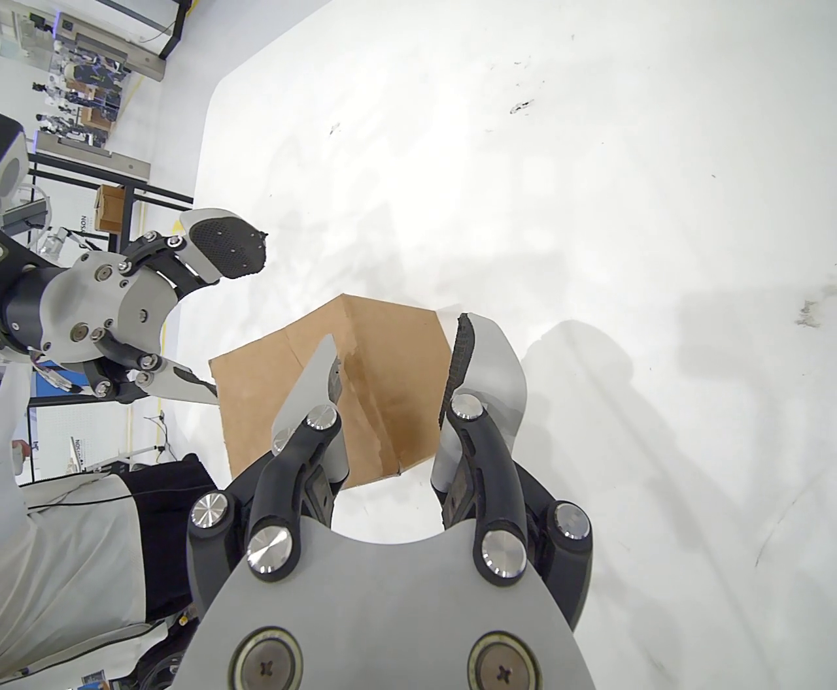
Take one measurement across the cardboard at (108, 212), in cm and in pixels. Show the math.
True size: about 15.5 cm
Opposite edges: (106, 231), (111, 186)
Apparent size = sqrt((111 - 106)^2 + (231 - 186)^2) = 45 px
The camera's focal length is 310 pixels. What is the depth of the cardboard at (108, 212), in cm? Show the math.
Distance = focal length * true size / apparent size = 310 * 15.5 / 45 = 106.8 cm
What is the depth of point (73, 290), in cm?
17.4
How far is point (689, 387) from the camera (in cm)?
11.7
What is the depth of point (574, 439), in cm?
14.5
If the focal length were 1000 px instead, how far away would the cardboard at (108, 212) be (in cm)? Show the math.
Distance = focal length * true size / apparent size = 1000 * 15.5 / 45 = 344.4 cm
